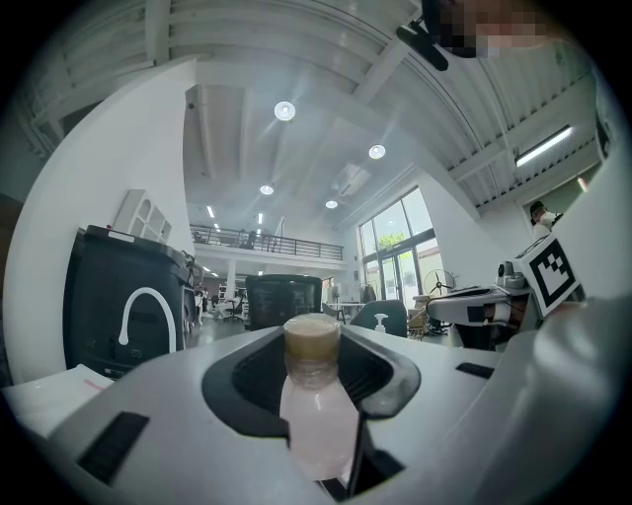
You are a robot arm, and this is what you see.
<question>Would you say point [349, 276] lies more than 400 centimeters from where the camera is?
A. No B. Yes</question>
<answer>B</answer>
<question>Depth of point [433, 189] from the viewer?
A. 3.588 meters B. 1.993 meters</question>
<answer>A</answer>
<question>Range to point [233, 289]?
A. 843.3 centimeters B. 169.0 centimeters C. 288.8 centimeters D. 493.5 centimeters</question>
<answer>D</answer>
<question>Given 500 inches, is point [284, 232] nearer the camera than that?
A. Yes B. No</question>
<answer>A</answer>
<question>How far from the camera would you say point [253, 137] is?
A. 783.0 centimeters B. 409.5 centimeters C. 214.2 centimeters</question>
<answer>B</answer>
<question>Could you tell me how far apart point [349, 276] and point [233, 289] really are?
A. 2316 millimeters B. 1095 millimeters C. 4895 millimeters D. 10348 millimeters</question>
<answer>C</answer>
